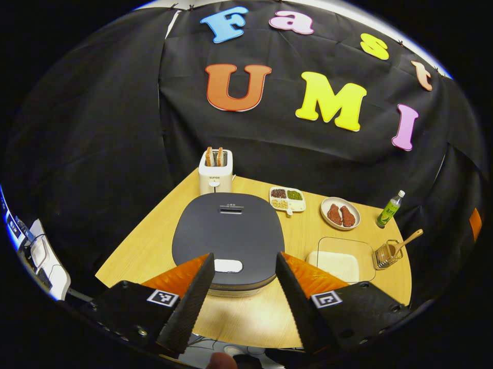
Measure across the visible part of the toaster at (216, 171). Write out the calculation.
True span ~ 11.7 cm
Edge pixels: (198, 173), (232, 171)
Apparent span = sqrt((232 - 198)**2 + (173 - 171)**2) = 34 px
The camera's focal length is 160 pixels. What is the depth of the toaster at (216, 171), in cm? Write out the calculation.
Depth = focal length * true span / apparent span = 160 * 11.7 / 34 = 55.1 cm
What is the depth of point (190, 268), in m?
0.109
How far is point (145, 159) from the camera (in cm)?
81.6
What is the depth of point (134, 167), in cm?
76.9
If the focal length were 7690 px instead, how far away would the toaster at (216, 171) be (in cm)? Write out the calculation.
Depth = focal length * true span / apparent span = 7690 * 11.7 / 34 = 2646.3 cm
